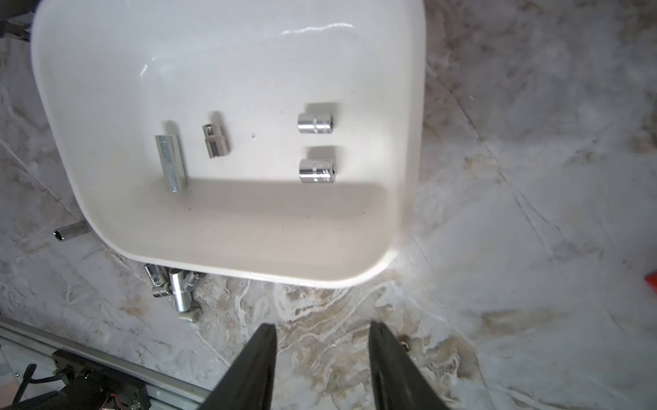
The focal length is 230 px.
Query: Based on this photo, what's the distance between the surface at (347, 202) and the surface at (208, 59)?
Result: 0.153 meters
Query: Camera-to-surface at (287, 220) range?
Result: 0.203 meters
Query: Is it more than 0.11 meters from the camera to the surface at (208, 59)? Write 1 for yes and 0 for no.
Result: 1
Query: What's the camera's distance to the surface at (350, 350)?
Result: 0.232 meters
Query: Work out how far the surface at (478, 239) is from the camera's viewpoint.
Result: 0.171 meters
